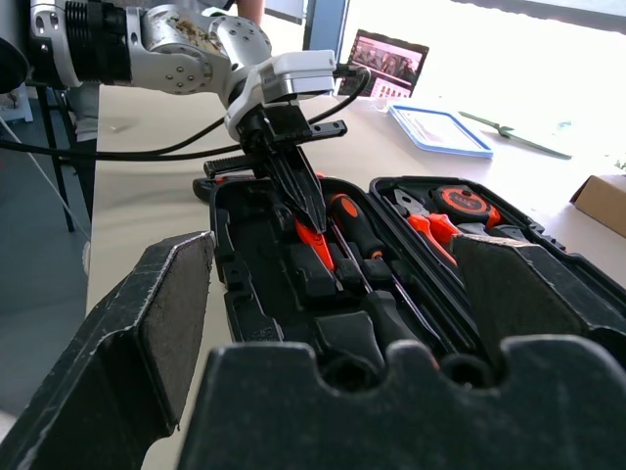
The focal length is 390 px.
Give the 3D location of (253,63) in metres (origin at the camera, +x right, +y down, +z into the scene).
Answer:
(-0.043, -0.138, 0.320)

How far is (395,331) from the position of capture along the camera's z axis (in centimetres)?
22.4

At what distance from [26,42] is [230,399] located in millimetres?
326

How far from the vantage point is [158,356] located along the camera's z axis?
6.2cm

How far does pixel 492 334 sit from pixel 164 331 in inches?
2.60

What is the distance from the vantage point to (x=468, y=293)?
0.10 meters

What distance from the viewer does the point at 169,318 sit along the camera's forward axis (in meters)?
0.07

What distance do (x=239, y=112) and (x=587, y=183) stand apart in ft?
1.50

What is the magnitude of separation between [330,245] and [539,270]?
0.22 metres

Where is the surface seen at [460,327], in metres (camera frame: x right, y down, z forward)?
(0.096, 0.060, 0.237)

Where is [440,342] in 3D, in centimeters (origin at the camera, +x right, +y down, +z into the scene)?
(8.2, 6.7, 23.1)

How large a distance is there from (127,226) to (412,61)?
853 mm

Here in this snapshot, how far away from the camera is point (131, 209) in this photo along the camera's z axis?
309 millimetres

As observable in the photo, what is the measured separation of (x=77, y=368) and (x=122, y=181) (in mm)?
315

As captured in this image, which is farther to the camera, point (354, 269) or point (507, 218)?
point (507, 218)

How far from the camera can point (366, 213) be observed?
0.34 meters

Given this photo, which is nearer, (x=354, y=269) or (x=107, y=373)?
(x=107, y=373)

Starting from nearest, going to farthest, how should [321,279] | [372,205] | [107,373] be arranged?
1. [107,373]
2. [321,279]
3. [372,205]

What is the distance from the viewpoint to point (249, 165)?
12.62 inches

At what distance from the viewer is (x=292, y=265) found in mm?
264

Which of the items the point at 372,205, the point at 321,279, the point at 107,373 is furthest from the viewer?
the point at 372,205

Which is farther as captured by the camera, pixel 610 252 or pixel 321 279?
pixel 610 252

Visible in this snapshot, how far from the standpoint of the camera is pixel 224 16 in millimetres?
321
